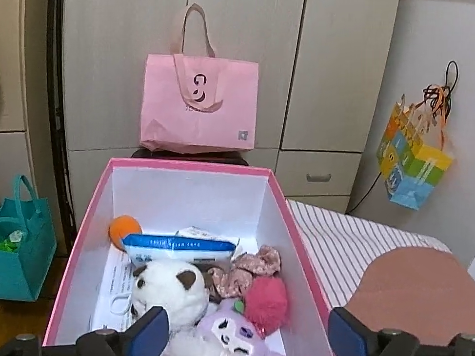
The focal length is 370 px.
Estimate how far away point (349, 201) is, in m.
1.498
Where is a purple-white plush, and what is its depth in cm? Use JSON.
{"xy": [236, 333], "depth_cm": 32.7}
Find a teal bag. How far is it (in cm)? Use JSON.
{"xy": [16, 274], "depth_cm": 85.6}
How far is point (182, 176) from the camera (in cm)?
44.8
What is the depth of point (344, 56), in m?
1.075
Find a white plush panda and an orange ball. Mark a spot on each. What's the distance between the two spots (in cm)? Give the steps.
White plush panda: pixel (173, 285), depth ≈ 32.6 cm
Orange ball: pixel (125, 221), depth ≈ 44.0 cm
Offset across the image ≈ 10.4 cm
Depth offset = 44.0 − 32.6 = 11.4 cm
Total distance = √(offset across the image² + depth offset²) = √(10.4² + 11.4²) = 15.4 cm
